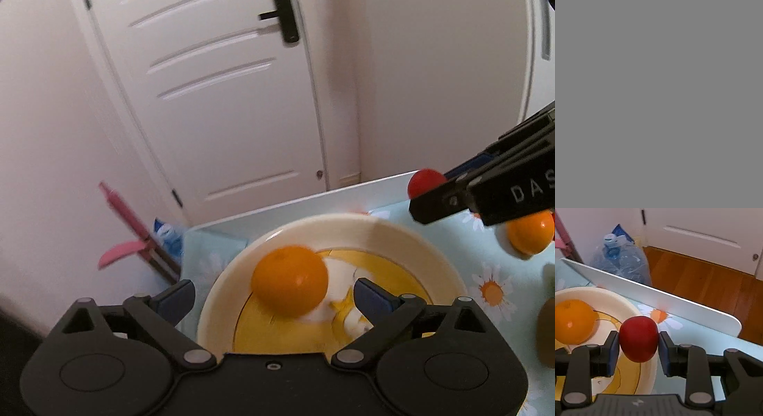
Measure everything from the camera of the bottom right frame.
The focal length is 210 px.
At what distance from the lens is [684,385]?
22.7 centimetres

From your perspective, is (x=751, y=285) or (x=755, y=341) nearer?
(x=755, y=341)

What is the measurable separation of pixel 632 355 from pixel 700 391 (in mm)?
78

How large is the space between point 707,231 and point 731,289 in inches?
14.65

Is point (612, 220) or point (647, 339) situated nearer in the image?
point (647, 339)

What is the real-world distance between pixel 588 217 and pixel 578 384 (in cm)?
102.3

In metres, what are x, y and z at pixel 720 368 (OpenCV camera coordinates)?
(0.029, 0.026, 0.093)

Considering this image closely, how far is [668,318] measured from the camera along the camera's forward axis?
0.268 m

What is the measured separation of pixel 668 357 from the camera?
10.6 centimetres

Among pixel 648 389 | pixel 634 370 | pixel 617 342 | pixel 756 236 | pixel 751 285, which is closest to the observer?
pixel 617 342

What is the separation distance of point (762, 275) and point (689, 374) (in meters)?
1.318

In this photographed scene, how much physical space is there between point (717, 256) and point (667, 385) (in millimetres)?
1181

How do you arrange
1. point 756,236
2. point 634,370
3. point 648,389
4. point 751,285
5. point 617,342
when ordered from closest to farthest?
1. point 617,342
2. point 648,389
3. point 634,370
4. point 756,236
5. point 751,285

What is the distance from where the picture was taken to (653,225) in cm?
129.3

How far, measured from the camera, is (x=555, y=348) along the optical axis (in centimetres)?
25.1

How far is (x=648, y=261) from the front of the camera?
1389mm

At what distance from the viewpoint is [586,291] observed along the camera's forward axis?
0.262 metres

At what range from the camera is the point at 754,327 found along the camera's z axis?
1.086m

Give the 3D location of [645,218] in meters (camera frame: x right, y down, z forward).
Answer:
(-0.079, -0.594, 1.264)

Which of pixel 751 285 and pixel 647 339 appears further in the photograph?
pixel 751 285

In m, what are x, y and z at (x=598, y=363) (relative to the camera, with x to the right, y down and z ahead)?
(-0.027, 0.025, 0.095)

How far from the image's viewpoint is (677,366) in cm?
10.2

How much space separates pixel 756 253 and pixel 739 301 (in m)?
0.296
